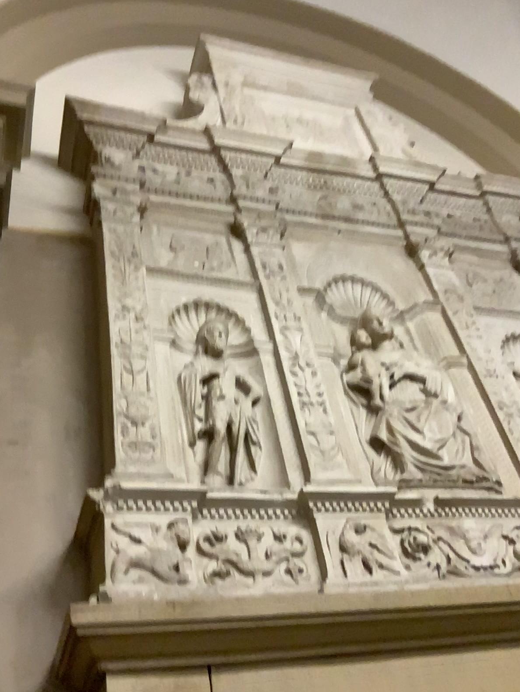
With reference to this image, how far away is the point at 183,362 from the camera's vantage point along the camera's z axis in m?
2.26

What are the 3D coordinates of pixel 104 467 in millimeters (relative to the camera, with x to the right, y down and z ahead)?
(-460, 360, 2094)

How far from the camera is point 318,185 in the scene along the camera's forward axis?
3.22 metres

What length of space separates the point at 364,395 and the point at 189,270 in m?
0.77

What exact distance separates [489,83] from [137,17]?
6.84 ft

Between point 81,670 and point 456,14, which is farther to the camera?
point 456,14

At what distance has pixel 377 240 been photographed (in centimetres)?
307

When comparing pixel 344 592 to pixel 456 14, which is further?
pixel 456 14

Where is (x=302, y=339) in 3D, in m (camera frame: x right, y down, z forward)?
(0.14, -0.02, 2.43)

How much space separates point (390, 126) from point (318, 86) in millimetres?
445

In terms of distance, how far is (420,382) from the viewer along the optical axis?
8.17ft

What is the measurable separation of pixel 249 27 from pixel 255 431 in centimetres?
300

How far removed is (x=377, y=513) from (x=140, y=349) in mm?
856

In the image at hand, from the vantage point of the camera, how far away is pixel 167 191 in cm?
280

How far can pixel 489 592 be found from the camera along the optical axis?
1.81 m

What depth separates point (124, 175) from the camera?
269 cm

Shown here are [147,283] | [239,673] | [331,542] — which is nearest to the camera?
[239,673]

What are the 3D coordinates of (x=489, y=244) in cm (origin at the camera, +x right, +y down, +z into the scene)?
(108, -48, 333)

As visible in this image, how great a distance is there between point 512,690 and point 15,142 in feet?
8.07

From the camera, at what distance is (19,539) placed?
1853mm

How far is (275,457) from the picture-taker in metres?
2.11

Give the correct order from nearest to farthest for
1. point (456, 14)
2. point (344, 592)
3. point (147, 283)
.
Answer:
point (344, 592)
point (147, 283)
point (456, 14)

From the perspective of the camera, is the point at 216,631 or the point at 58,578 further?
the point at 58,578
